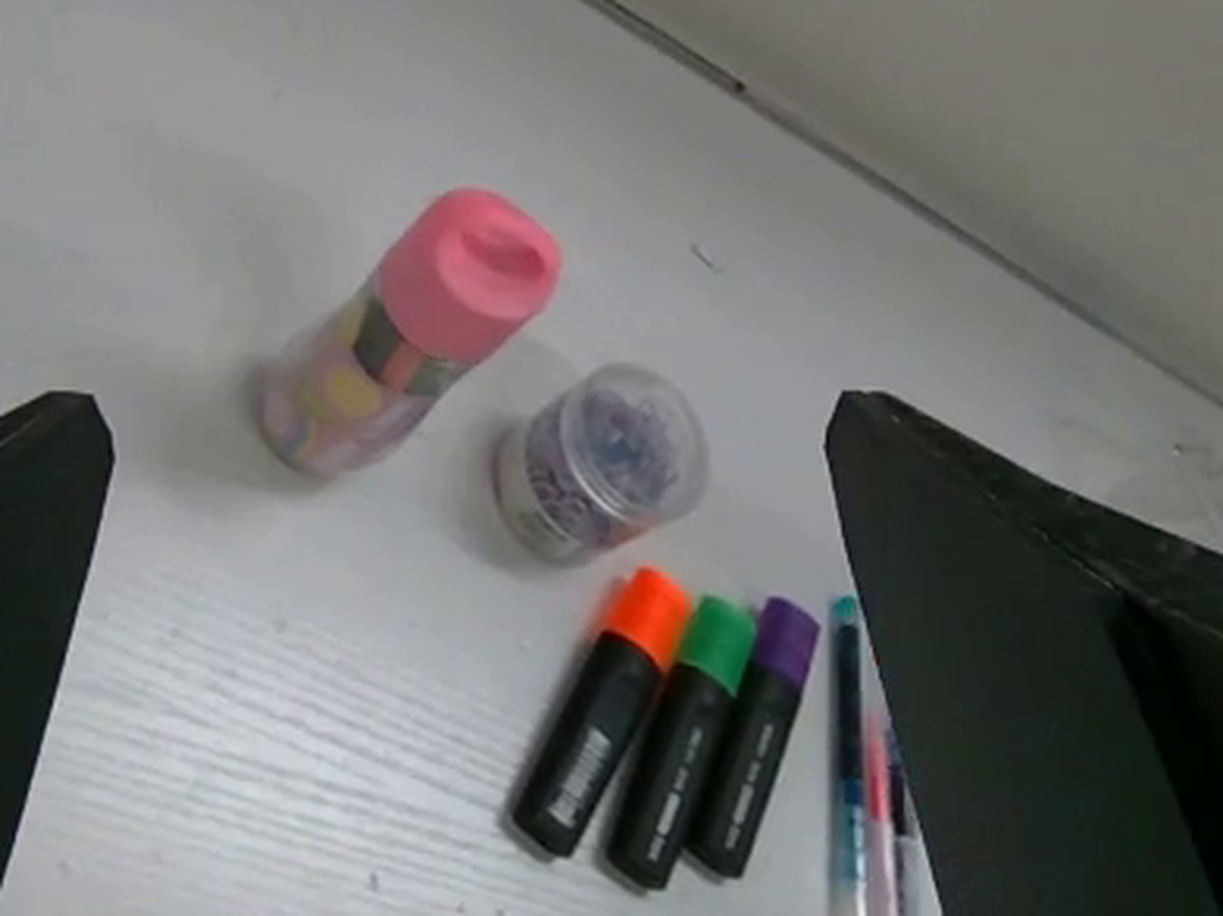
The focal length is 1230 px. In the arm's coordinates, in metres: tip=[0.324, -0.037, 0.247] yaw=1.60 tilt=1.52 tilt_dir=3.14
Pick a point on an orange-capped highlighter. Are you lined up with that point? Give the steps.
Orange-capped highlighter: at (633, 654)
Spot straight below the gripper: (11, 799)
Offset right in the image ≈ 0.190 m
Offset up in the image ≈ 0.066 m
Image right, in the arm's axes = (cos(yaw), sin(yaw)) = (cos(1.60), sin(1.60)) = (-0.029, 1.000)
Image up, in the arm's axes = (-sin(yaw), cos(yaw)) = (-1.000, -0.029)
Move = offset right · image right + offset up · image up = 0.190 · (-0.029, 1.000) + 0.066 · (-1.000, -0.029) = (-0.072, 0.188) m
Goal = tip + move = (0.324, -0.037) + (-0.072, 0.188) = (0.252, 0.151) m
Length of the move = √((-0.072)² + 0.188²) = 0.201 m
Lined up (within 0.02 m)? 0.201 ≥ 0.02, so no
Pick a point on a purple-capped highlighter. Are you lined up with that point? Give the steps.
Purple-capped highlighter: at (786, 648)
Spot straight below the gripper: (11, 799)
Offset right in the image ≈ 0.263 m
Offset up in the image ≈ 0.081 m
Image right, in the arm's axes = (cos(yaw), sin(yaw)) = (cos(1.60), sin(1.60)) = (-0.029, 1.000)
Image up, in the arm's axes = (-sin(yaw), cos(yaw)) = (-1.000, -0.029)
Move = offset right · image right + offset up · image up = 0.263 · (-0.029, 1.000) + 0.081 · (-1.000, -0.029) = (-0.089, 0.261) m
Goal = tip + move = (0.324, -0.037) + (-0.089, 0.261) = (0.235, 0.224) m
Length of the move = √((-0.089)² + 0.261²) = 0.276 m
Lined up (within 0.02 m)? 0.276 ≥ 0.02, so no
